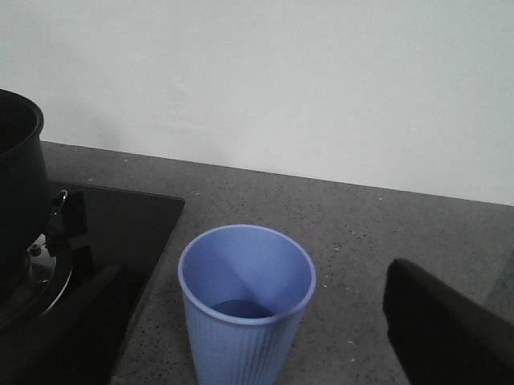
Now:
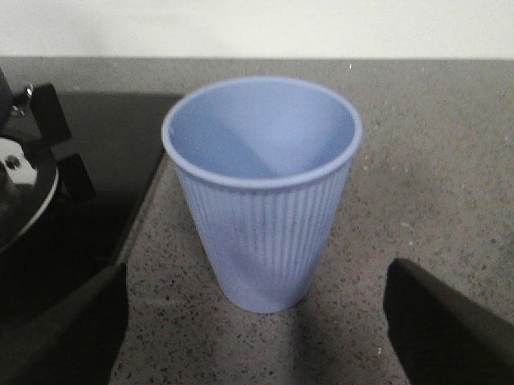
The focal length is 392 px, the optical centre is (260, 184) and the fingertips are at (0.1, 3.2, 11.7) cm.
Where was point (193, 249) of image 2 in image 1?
[178, 346]
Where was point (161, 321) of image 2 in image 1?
out of view
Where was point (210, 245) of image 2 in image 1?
[198, 354]
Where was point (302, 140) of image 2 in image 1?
[275, 274]
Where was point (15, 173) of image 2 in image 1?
[35, 258]
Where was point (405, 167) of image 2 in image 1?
[356, 289]
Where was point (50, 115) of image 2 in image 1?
[75, 214]
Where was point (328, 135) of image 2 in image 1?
[294, 277]
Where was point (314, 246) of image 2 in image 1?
[275, 363]
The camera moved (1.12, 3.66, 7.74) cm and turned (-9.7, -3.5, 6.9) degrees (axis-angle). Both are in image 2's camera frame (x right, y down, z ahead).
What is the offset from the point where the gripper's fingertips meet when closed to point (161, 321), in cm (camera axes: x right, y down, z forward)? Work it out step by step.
In image 1: out of view, so can't triangulate
Depth: about 21.5 cm
Right of the camera = (x - centre x) * depth / focal length = (161 - 260) * 21.5 / 392 = -5.4 cm
Down from the camera = (y - centre y) * depth / focal length = (321 - 184) * 21.5 / 392 = 7.5 cm
From the fingertips = (right, down, depth) - fingertips = (-5.4, 7.5, 21.5) - (0.1, 3.2, 11.7) = (-5.5, 4.3, 9.8) cm
Between the fingers? no
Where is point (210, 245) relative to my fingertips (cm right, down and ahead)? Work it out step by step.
In image 1: (198, 354)
Lens distortion: small, but the point shifts too little to triangulate reliably
Depth: about 18.4 cm
Right of the camera = (x - centre x) * depth / focal length = (210 - 260) * 18.4 / 392 = -2.3 cm
Down from the camera = (y - centre y) * depth / focal length = (245 - 184) * 18.4 / 392 = 2.9 cm
From the fingertips = (right, down, depth) - fingertips = (-2.3, 2.9, 18.4) - (0.1, 3.2, 11.7) = (-2.4, -0.3, 6.7) cm
Between the fingers? no
